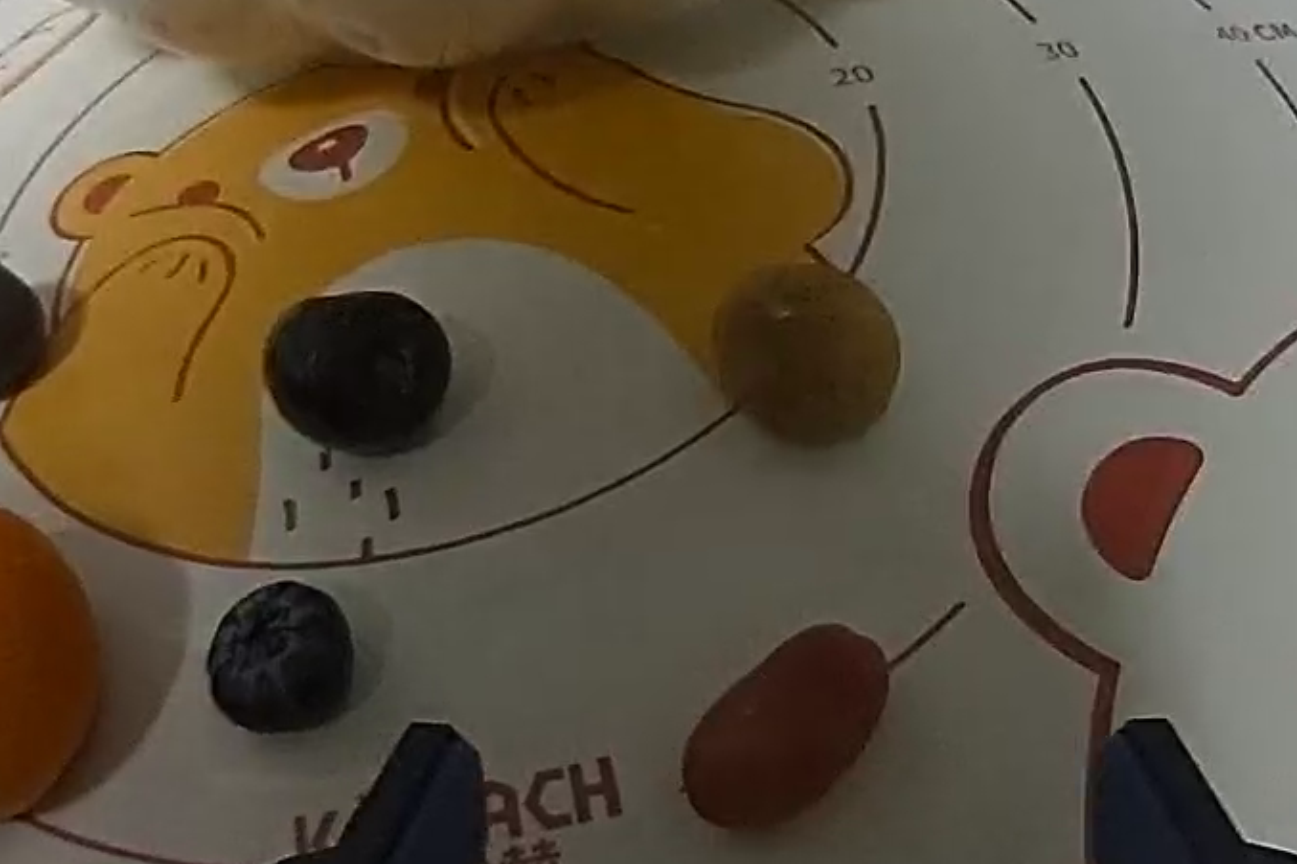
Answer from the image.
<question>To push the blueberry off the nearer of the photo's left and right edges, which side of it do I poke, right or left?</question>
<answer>right</answer>
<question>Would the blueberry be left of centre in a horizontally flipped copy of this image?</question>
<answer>no</answer>
